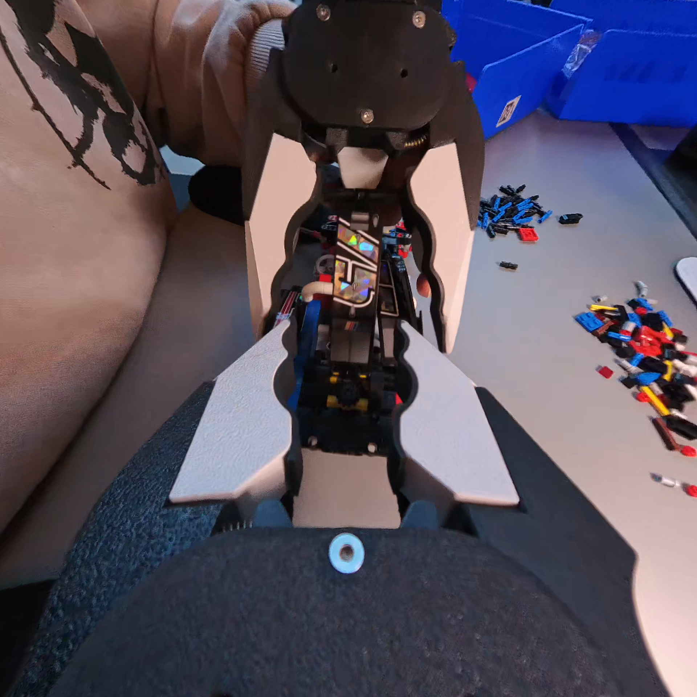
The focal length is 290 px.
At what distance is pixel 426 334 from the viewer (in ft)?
0.83

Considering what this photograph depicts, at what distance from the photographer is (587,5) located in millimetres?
490

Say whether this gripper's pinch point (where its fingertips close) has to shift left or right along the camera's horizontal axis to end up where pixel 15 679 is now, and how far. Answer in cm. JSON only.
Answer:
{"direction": "left", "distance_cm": 14.5}

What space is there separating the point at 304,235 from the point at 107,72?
178 mm

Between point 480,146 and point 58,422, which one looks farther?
point 58,422

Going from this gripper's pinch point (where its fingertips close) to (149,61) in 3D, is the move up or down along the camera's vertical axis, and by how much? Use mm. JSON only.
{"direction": "up", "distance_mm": 223}

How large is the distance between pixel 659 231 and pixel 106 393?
1.883 feet

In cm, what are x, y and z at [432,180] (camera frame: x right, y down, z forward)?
(4.0, -8.0, 14.0)

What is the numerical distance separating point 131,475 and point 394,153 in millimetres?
159

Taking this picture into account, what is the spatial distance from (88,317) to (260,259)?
0.13 meters

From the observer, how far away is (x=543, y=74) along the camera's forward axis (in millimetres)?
412

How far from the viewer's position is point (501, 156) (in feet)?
1.34

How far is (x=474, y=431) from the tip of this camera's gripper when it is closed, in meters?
0.09

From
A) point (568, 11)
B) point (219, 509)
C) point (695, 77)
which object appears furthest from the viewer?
point (568, 11)

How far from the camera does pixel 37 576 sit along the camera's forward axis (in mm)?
160

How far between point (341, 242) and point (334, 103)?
0.06 m

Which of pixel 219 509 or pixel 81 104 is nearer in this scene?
pixel 219 509

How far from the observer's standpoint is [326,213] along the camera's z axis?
0.969 ft

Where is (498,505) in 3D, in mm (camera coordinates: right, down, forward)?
(31, 33, 61)

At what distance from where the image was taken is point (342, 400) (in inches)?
6.34

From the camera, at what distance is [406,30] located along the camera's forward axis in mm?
124

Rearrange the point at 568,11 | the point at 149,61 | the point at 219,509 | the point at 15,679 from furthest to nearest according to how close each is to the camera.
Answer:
the point at 568,11
the point at 149,61
the point at 15,679
the point at 219,509

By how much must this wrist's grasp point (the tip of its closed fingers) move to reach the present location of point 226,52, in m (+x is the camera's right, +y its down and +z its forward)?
(-0.086, -0.193, 0.052)

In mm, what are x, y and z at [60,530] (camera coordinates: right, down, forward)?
(-169, 107, 171)

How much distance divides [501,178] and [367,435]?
1.297ft

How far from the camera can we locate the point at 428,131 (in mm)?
137

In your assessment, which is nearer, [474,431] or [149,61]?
[474,431]
